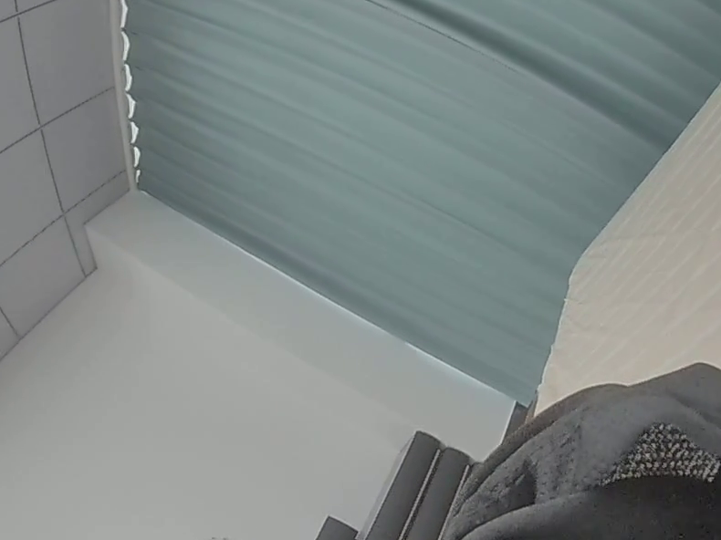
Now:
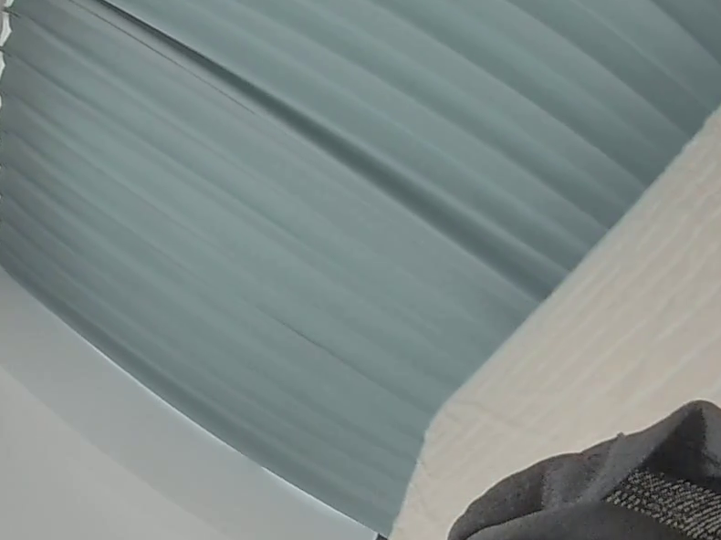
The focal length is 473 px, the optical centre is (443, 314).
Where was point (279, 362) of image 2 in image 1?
[422, 240]
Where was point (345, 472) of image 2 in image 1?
[485, 342]
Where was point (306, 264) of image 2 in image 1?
[444, 143]
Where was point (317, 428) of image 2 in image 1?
[459, 300]
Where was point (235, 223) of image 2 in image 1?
[374, 114]
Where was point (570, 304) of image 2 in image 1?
[697, 136]
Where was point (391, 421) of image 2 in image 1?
[528, 287]
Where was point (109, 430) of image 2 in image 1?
[268, 322]
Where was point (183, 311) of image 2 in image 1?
[330, 203]
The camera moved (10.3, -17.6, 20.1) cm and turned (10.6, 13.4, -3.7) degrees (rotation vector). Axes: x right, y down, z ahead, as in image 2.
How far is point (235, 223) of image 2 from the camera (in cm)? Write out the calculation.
Same point in image 1: (374, 114)
Lens distortion: too large to triangulate
Depth by eye ≈ 170.7 cm
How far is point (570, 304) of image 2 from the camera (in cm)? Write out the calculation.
Same point in image 1: (697, 136)
Lens distortion: too large to triangulate
Depth by eye ≈ 104.6 cm
